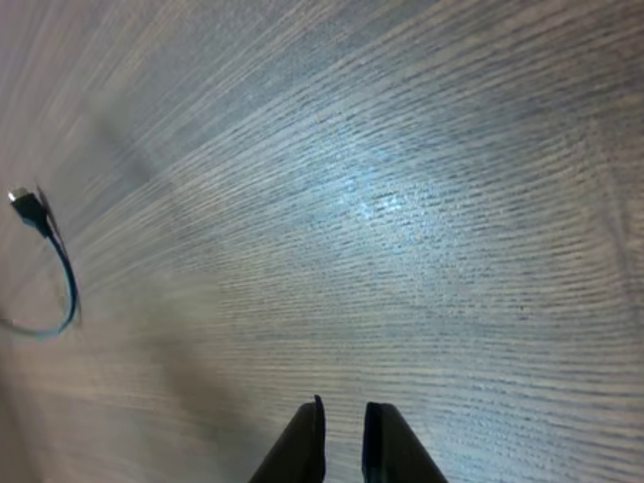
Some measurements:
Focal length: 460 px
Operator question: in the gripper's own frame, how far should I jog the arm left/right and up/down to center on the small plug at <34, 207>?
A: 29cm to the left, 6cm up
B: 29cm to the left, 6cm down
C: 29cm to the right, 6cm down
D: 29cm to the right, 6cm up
B: 29cm to the left, 6cm down
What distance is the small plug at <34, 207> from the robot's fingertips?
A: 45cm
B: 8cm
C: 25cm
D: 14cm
A: 45cm
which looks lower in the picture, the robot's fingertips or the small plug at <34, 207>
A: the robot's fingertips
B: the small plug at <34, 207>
A: the robot's fingertips
